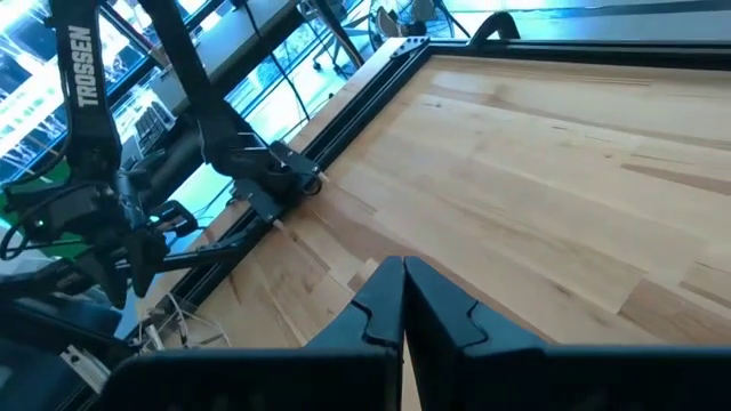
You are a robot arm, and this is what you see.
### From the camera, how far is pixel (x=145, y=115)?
112.6 cm

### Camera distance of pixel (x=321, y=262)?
50.6 cm

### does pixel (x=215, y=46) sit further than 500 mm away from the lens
Yes

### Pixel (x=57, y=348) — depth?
49.5 cm

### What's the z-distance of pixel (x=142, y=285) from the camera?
43.5 cm

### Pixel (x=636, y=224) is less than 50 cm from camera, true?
Yes

